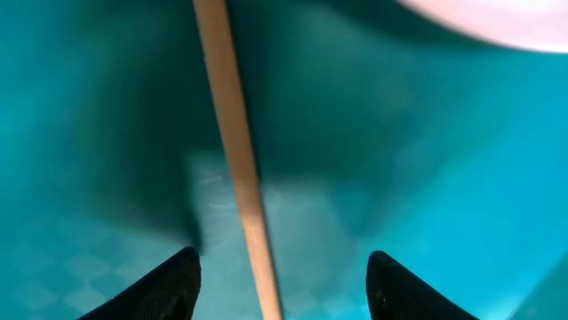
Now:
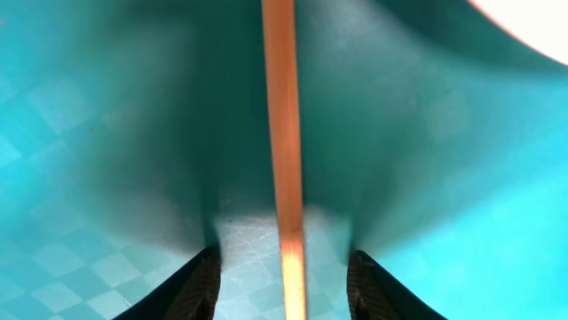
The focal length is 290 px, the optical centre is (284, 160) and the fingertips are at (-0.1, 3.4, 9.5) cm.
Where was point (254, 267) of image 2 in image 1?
[230, 247]
